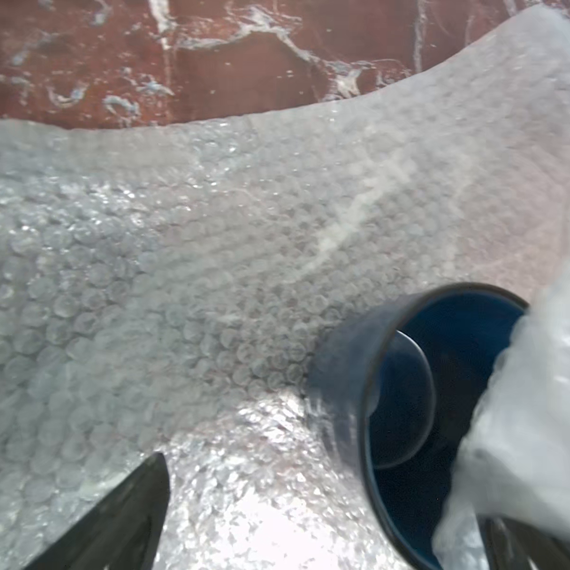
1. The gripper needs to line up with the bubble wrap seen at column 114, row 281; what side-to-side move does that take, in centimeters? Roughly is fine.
Left 10 centimetres
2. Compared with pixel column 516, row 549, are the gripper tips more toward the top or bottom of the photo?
Top
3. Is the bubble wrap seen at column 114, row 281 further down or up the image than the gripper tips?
Up
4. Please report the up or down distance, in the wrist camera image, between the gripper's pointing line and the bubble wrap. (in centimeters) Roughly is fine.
Up 2 centimetres
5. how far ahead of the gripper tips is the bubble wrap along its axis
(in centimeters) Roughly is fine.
8 centimetres
